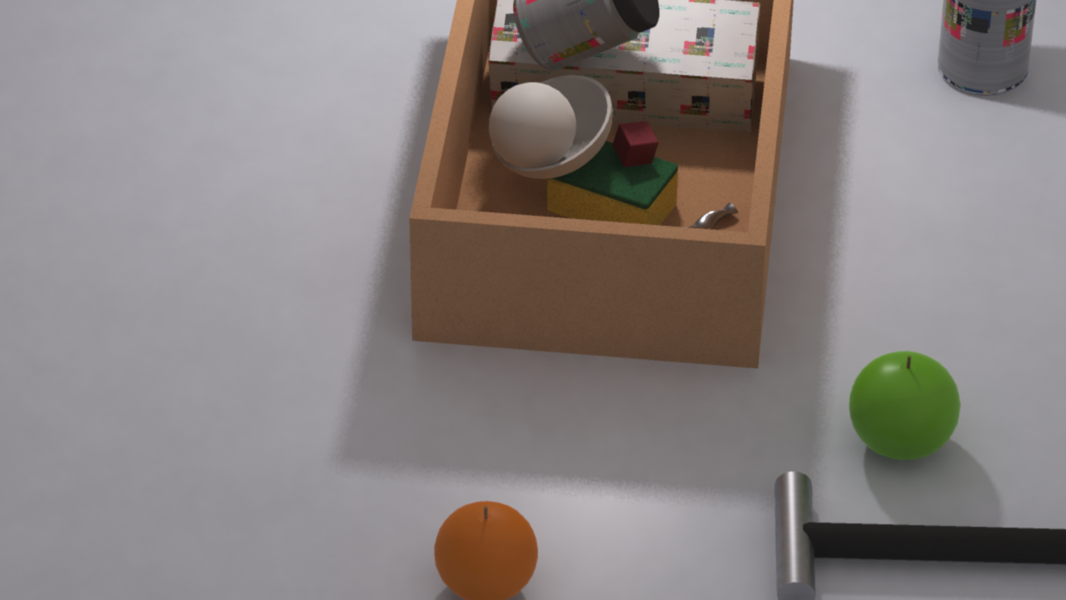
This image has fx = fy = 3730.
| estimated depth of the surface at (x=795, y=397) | 2.75 meters. |
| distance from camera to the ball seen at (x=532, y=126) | 2.82 meters. |
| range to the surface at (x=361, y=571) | 2.62 meters. |
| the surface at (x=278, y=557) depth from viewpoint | 2.63 meters. |
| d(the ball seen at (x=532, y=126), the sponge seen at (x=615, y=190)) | 0.09 meters. |
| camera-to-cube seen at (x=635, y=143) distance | 2.86 meters. |
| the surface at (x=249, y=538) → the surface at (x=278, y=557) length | 0.03 meters. |
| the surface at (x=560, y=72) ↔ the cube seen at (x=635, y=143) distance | 0.11 meters. |
